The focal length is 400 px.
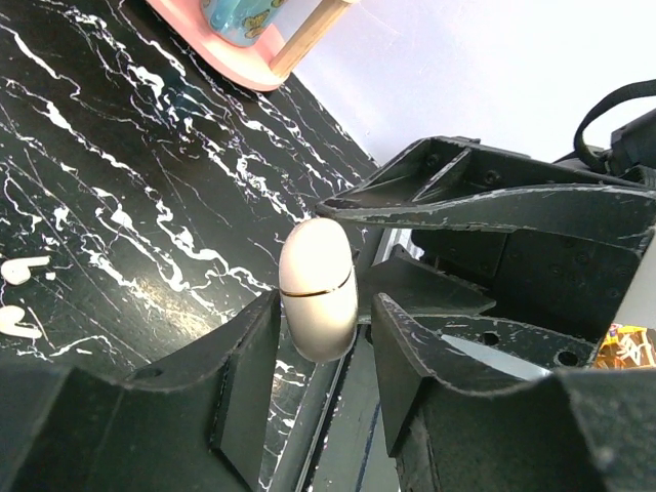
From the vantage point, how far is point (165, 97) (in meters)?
0.460

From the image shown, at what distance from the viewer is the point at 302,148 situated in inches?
23.69

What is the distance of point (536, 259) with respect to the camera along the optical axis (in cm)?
17.9

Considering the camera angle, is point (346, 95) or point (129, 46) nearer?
point (129, 46)

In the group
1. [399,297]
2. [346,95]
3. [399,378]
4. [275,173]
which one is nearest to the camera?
[399,378]

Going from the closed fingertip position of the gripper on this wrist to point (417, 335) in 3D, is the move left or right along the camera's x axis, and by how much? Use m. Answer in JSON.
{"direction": "right", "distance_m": 0.024}

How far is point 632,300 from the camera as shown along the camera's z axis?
171 millimetres

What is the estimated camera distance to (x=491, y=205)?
0.151m

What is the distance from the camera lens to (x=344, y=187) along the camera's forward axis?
2.087 feet

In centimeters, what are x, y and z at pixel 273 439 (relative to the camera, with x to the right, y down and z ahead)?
(-5.4, 18.2, 38.2)

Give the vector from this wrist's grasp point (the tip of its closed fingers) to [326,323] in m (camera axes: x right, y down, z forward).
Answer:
(0.001, 0.003, -0.026)

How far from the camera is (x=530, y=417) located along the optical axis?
42mm

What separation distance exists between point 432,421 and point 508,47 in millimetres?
696

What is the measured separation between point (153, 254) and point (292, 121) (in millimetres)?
329

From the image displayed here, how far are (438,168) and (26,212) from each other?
0.318 metres

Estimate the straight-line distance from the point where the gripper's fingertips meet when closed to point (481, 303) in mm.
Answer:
78

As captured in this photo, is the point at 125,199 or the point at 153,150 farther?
the point at 153,150

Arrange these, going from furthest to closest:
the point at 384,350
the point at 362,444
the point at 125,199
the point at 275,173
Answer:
the point at 275,173
the point at 362,444
the point at 125,199
the point at 384,350

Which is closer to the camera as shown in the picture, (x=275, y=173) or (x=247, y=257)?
(x=247, y=257)

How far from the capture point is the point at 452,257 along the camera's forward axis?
0.210m

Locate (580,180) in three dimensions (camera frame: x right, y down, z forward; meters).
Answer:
(0.101, -0.028, 0.159)

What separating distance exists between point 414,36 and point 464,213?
58.8cm

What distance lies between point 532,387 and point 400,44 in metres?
0.706

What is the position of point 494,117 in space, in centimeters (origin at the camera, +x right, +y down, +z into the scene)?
(28.8, -23.1, 69.3)

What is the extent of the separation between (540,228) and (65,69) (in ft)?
1.466

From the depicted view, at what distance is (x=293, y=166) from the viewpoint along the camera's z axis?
1.864 ft

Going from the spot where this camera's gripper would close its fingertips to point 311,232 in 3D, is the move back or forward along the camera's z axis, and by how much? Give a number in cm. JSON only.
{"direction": "back", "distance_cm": 2.2}
